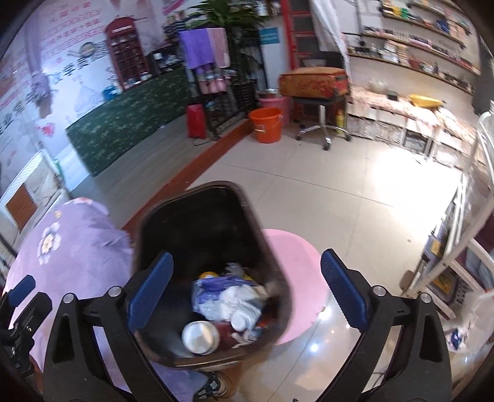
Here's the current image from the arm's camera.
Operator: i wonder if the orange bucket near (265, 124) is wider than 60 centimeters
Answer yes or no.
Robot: No
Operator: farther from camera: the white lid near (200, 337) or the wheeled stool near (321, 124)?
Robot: The wheeled stool sits farther back.
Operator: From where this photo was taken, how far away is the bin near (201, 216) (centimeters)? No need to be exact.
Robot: Roughly 37 centimeters from the viewpoint.
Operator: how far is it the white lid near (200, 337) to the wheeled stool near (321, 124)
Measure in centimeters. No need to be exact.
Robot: That's roughly 165 centimeters.
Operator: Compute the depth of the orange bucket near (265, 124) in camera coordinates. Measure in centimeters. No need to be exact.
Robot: Roughly 147 centimeters from the viewpoint.
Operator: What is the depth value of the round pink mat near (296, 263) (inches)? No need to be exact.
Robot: Close to 20 inches.
